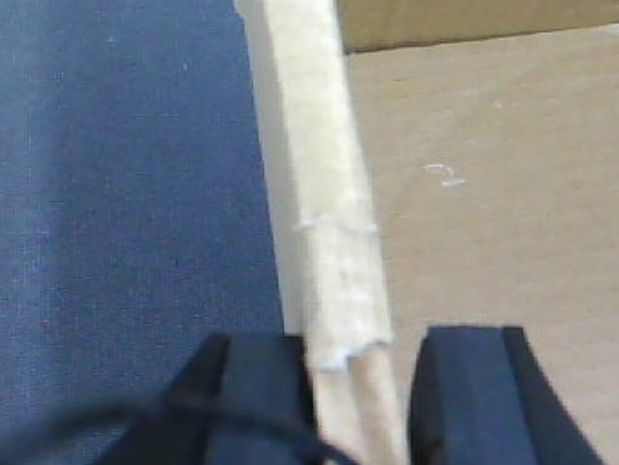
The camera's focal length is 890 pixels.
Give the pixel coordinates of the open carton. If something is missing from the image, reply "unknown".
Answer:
603,279
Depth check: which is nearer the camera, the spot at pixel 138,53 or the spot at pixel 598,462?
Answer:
The spot at pixel 598,462
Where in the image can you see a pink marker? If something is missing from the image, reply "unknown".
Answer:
unknown
